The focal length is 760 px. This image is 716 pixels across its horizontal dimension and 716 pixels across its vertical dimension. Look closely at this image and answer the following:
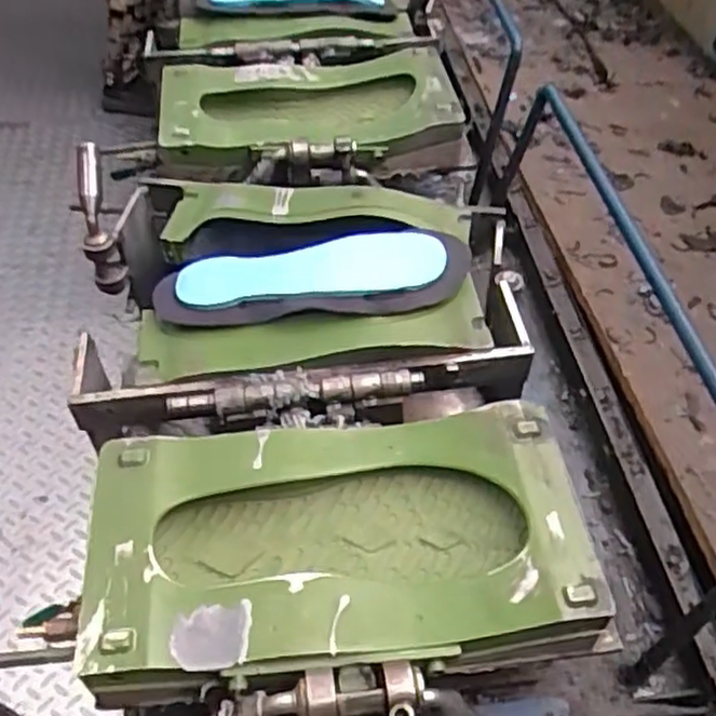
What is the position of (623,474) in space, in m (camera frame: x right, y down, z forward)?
(0.266, 0.117, 0.768)

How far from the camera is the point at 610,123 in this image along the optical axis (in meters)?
1.30

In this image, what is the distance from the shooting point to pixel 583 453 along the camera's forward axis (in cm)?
80.7

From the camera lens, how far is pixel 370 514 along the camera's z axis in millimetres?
614

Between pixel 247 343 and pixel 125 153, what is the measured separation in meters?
0.37

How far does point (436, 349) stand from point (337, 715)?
325 mm

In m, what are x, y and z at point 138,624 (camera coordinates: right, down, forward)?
(-0.148, 0.180, 0.509)

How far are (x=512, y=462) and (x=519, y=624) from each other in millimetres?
127

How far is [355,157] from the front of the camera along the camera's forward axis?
882 millimetres

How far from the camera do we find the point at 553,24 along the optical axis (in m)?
1.60

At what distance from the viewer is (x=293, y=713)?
0.47 meters

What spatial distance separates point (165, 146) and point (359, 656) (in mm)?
632

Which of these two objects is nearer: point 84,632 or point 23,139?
point 84,632

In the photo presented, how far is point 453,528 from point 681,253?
2.076 feet

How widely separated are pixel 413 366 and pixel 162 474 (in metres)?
0.23

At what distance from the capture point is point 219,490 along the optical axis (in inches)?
23.34

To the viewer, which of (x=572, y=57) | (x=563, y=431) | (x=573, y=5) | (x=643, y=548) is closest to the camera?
(x=643, y=548)

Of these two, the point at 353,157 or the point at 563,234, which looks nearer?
the point at 353,157

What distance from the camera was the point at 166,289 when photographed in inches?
28.39

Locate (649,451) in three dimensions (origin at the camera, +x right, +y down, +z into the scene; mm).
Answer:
(309, 100, 814)

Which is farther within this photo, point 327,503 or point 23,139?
point 23,139

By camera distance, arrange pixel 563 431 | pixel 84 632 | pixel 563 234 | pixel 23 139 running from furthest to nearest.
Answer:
pixel 23 139, pixel 563 234, pixel 563 431, pixel 84 632

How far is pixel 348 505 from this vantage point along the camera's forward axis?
2.030 ft
